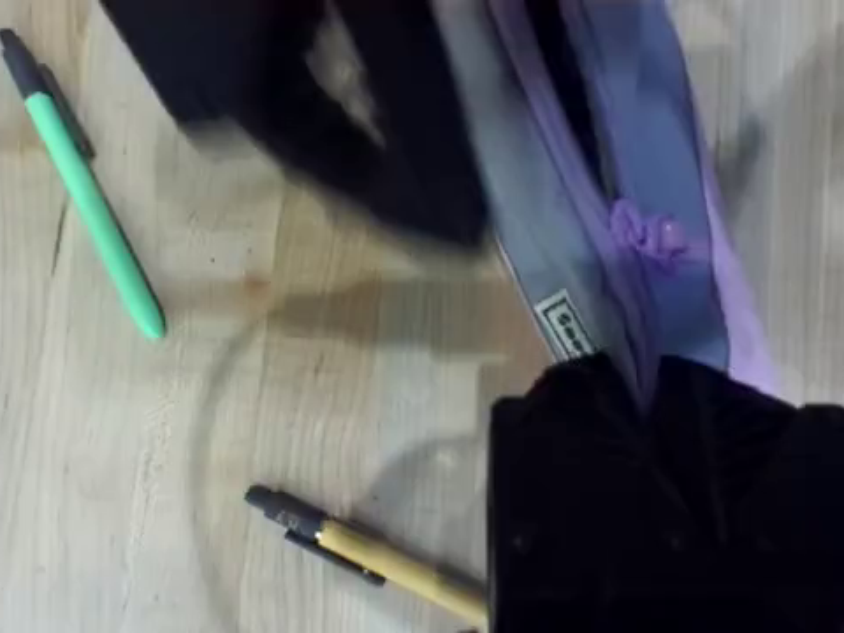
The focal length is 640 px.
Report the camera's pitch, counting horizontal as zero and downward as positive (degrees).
83 deg.
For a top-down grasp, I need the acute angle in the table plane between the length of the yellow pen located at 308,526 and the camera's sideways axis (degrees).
27 deg.
